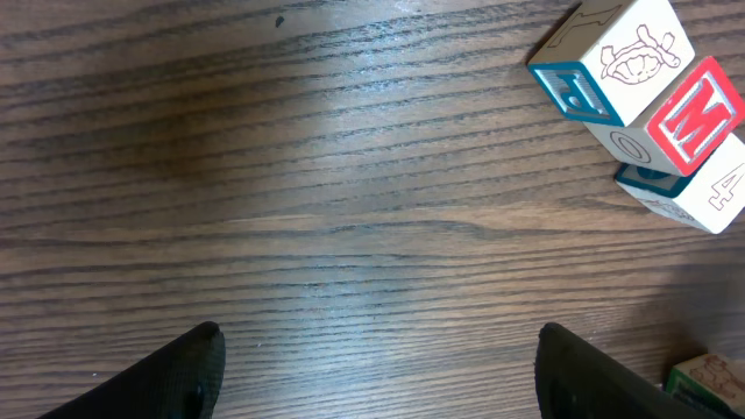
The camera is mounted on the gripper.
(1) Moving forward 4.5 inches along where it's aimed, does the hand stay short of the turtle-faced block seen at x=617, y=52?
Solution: Nope
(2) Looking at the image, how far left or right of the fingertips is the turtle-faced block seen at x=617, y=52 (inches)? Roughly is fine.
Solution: right by 3
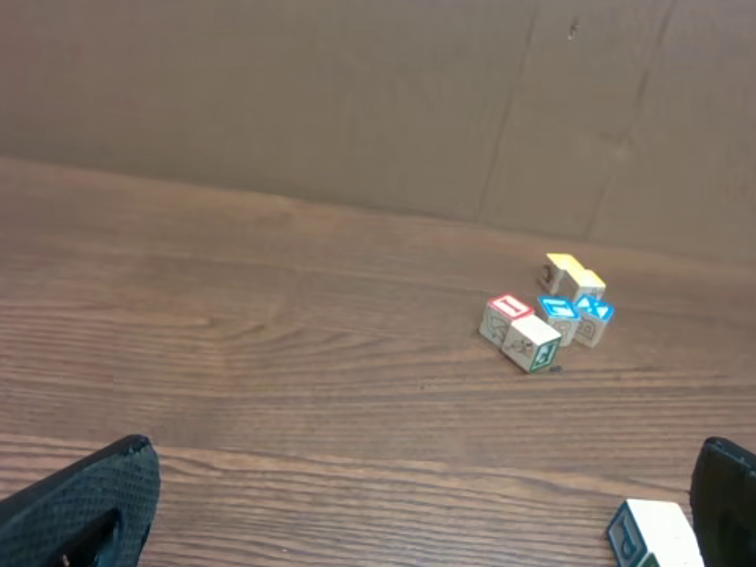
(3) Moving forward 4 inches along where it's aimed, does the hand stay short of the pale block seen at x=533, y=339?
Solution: Yep
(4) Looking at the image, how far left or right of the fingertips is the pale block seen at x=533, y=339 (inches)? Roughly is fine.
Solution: right by 3
